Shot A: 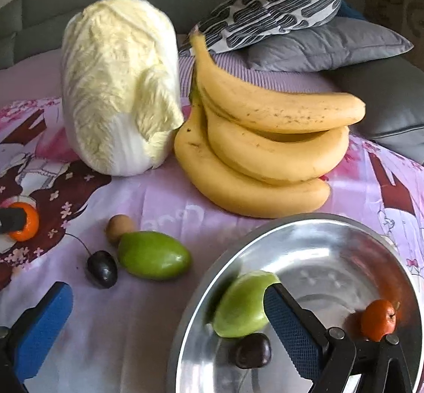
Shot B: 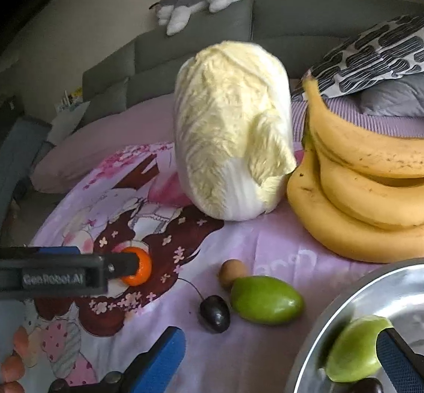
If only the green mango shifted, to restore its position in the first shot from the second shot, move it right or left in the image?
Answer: left
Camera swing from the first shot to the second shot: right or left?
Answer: left
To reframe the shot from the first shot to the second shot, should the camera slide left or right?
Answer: left
